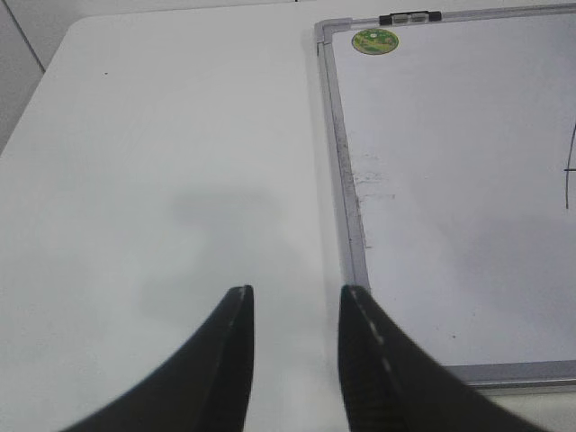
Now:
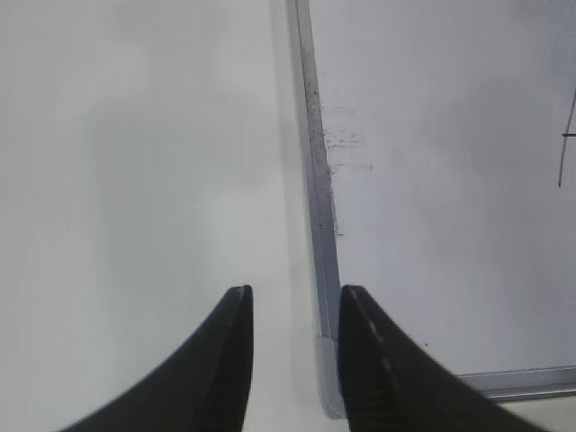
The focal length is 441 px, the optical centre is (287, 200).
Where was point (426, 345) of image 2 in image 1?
[453, 337]
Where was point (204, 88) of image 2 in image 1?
[256, 146]
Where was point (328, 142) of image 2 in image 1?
[356, 179]
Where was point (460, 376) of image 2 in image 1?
[491, 368]
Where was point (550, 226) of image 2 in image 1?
[564, 240]
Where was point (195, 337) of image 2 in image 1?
on the gripper
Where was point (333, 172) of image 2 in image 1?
[361, 200]
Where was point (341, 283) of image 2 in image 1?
[370, 286]
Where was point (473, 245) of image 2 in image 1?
[492, 255]
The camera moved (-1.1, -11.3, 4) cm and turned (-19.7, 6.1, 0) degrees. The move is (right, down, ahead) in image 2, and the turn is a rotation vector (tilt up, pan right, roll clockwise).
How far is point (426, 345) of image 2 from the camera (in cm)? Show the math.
Same point in image 1: (453, 337)
Lens distortion: small
Without the rotation = (453, 337) rotated by (19.7, -6.1, 0) degrees = (395, 179)
Disparity in y = 179 - 345 = -166 px
Pixels from centre = 179 - 200 = -21 px
Depth = (focal length * move down - pixels from centre * move ahead) / disparity = (441 * (-11.3) - (-21) * 4) / (-166) = (-4983.3 - (-84)) / (-166) = -4899.3 / (-166) = 29.5 cm
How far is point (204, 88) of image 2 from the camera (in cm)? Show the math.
Same point in image 1: (256, 146)
Lens distortion: small
Without the rotation = (256, 146) rotated by (19.7, -6.1, 0) degrees = (202, -24)
Disparity in y = -24 - 88 = -112 px
Pixels from centre = -24 - 200 = -224 px
Depth = (focal length * move down - pixels from centre * move ahead) / disparity = (441 * (-11.3) - (-224) * 4) / (-112) = (-4983.3 - (-896)) / (-112) = -4087.3 / (-112) = 36.5 cm
